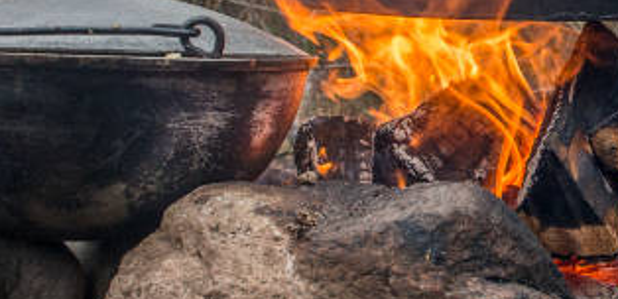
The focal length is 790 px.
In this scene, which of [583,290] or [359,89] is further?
[359,89]

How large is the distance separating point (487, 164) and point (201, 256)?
1.10m

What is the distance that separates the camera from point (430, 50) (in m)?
2.71

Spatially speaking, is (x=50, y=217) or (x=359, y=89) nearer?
(x=50, y=217)

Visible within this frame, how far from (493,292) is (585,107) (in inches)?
37.8

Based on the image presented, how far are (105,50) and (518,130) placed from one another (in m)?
1.32

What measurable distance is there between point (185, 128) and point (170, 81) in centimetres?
14

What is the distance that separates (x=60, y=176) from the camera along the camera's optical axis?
6.53ft

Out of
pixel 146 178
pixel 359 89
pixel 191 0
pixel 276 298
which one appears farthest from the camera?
pixel 191 0

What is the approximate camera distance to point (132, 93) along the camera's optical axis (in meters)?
1.94

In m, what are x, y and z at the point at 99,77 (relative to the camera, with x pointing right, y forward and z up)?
(-0.49, 1.91, 0.17)

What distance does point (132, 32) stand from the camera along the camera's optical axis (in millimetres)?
1882

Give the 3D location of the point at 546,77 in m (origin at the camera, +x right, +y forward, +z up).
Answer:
(1.18, 3.84, 0.36)

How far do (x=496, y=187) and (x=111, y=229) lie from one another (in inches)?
46.0

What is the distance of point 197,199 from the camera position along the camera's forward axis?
76.7 inches

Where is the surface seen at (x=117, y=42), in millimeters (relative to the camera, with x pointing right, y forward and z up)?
(-480, 2042, 271)

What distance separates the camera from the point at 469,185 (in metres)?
1.80

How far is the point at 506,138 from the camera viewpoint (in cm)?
252

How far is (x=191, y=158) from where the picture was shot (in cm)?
209

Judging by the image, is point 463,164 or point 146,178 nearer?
point 146,178

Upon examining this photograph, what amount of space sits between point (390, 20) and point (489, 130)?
0.50m

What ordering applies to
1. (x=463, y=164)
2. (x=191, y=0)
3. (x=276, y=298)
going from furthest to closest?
(x=191, y=0) > (x=463, y=164) > (x=276, y=298)

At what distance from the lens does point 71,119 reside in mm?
1929
